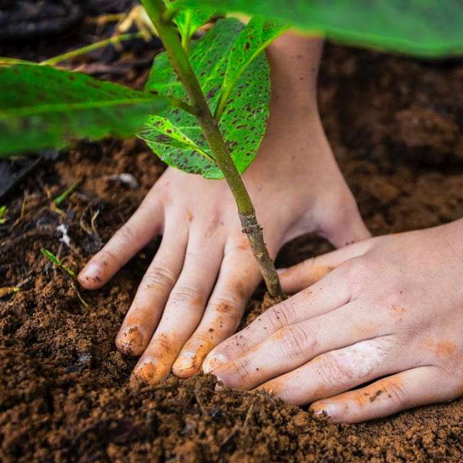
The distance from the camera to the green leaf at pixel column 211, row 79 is 353 millimeters.
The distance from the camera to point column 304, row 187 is 427 millimeters.
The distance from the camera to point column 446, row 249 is 389 millimeters.
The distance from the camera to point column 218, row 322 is 382 millimeters.
